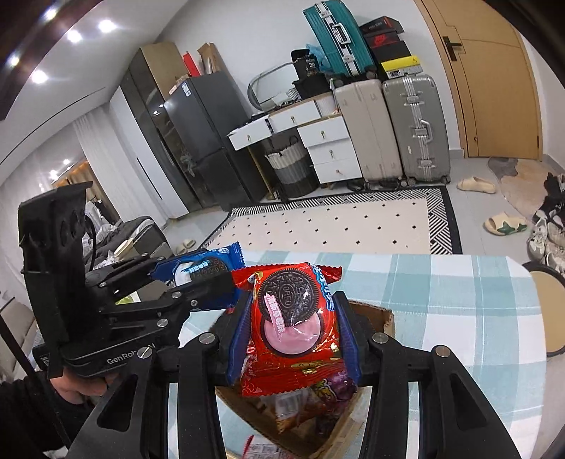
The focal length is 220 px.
The depth at the point at (107, 203) is 2481 mm.
The depth at the point at (294, 368) is 98 mm.
Of the two, the point at (408, 231) and the point at (156, 92), the one nearest the camera is the point at (408, 231).
The point at (358, 91) lies at roughly 1096 mm from the camera.
The vector from the point at (107, 203) to the point at (358, 91) has a length of 3667 mm.
The point at (322, 102) has a depth from the camera of 1285 mm.
The direct distance between the point at (408, 231) and the point at (322, 102) works out to 1049 mm.
